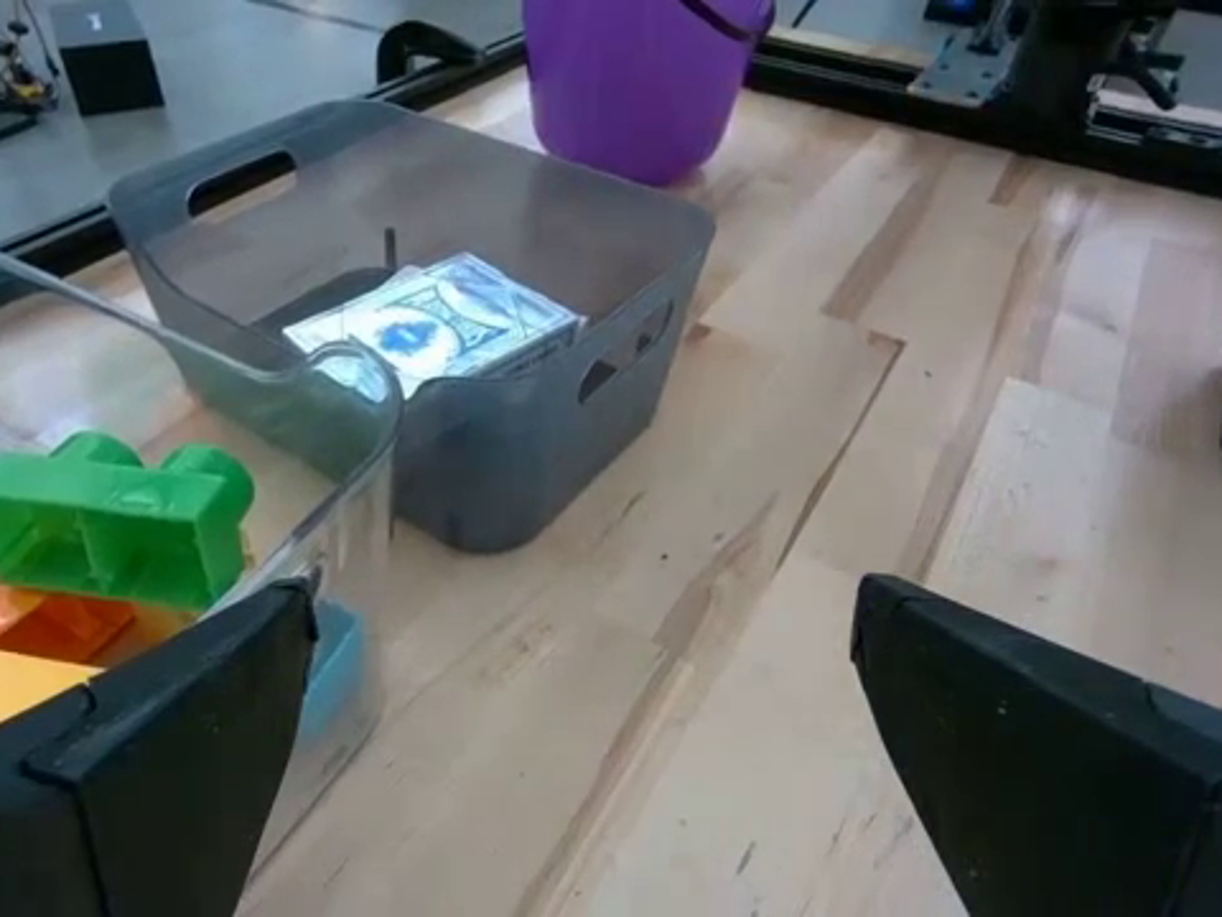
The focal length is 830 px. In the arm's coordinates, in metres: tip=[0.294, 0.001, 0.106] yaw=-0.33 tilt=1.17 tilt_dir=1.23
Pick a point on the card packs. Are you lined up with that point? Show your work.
Card packs: pixel (431, 322)
Where the gripper would land, going straight down: below the picture
Error right in the picture ≈ -0.039 m
Error up in the picture ≈ 0.193 m
Picture right, in the arm's axes = (cos(yaw), sin(yaw)) = (cos(-0.33), sin(-0.33)) = (0.946, -0.324)
Picture up, in the arm's axes = (-sin(yaw), cos(yaw)) = (0.324, 0.946)
Move = error right × picture right + error up × picture up = -0.039 × (0.946, -0.324) + 0.193 × (0.324, 0.946) = (0.026, 0.195) m
Target = tip + move = (0.294, 0.001) + (0.026, 0.195) = (0.320, 0.196) m
Distance to move = √(0.026² + 0.195²) = 0.197 m
Lined up (within 0.02 m)? 0.197 ≥ 0.02, so no
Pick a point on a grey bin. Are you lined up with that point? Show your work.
Grey bin: pixel (558, 436)
Where the gripper would land, going straight down: below the picture
Error right in the picture ≈ 0.007 m
Error up in the picture ≈ 0.129 m
Picture right, in the arm's axes = (cos(yaw), sin(yaw)) = (cos(-0.33), sin(-0.33)) = (0.946, -0.324)
Picture up, in the arm's axes = (-sin(yaw), cos(yaw)) = (0.324, 0.946)
Move = error right × picture right + error up × picture up = 0.007 × (0.946, -0.324) + 0.129 × (0.324, 0.946) = (0.048, 0.120) m
Target = tip + move = (0.294, 0.001) + (0.048, 0.120) = (0.342, 0.121) m
Distance to move = √(0.048² + 0.120²) = 0.129 m
Lined up (within 0.02 m)? 0.129 ≥ 0.02, so no
